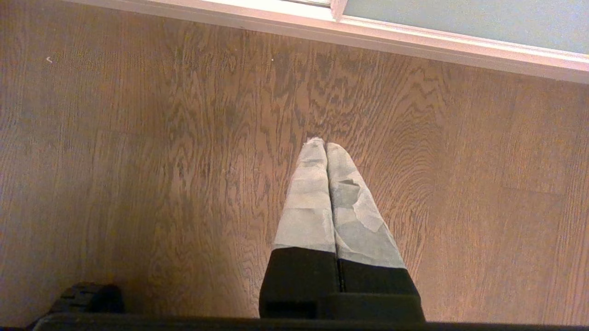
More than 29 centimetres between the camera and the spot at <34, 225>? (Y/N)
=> Y
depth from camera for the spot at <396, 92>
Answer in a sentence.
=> The z-distance from the camera to the spot at <396, 92> is 54.7 centimetres.
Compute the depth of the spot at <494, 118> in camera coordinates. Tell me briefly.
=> The spot at <494, 118> is at a depth of 55.7 centimetres.
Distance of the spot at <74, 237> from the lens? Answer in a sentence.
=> The image puts the spot at <74, 237> at a depth of 54.8 centimetres.
